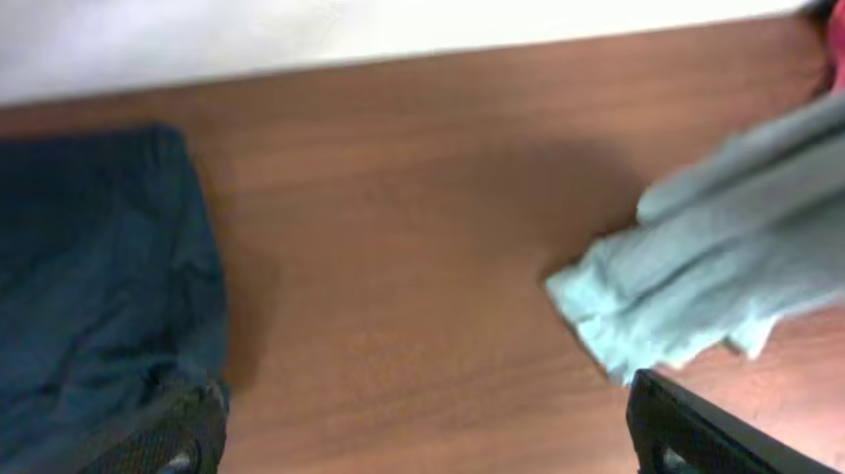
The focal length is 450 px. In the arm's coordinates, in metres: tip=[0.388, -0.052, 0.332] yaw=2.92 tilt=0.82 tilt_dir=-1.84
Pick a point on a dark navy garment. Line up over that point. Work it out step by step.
Dark navy garment: pixel (81, 291)
Where the gripper would land: (408, 405)
Error right in the picture ≈ -0.274 m
Error up in the picture ≈ 0.083 m
Picture right, in the arm's axes = (cos(yaw), sin(yaw)) = (cos(2.92), sin(2.92)) = (-0.976, 0.220)
Picture up, in the arm's axes = (-sin(yaw), cos(yaw)) = (-0.220, -0.976)
Move = error right × picture right + error up × picture up = -0.274 × (-0.976, 0.220) + 0.083 × (-0.220, -0.976) = (0.249, -0.141) m
New position = tip + move = (0.388, -0.052) + (0.249, -0.141) = (0.637, -0.193) m
Length of the move = √(0.249² + (-0.141)²) = 0.286 m
Lined up before moving (within 0.02 m)? 0.286 ≥ 0.02, so no
